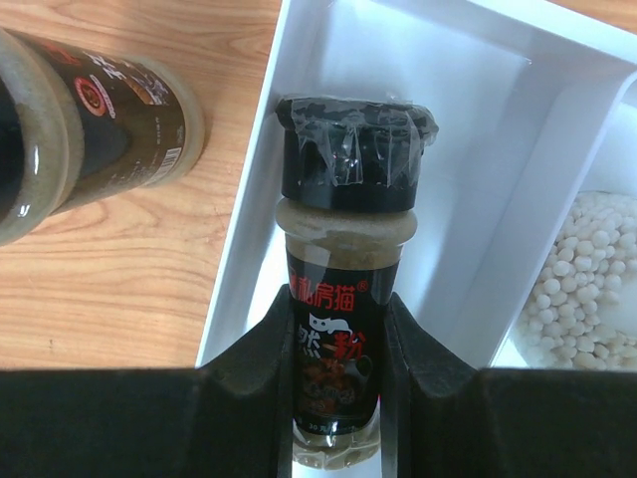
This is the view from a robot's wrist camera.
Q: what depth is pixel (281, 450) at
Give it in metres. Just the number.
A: 0.071
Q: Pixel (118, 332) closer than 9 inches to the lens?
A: yes
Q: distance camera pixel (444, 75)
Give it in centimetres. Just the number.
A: 13.2
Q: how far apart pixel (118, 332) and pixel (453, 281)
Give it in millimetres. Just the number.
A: 126
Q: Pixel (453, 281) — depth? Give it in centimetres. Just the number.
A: 14.9
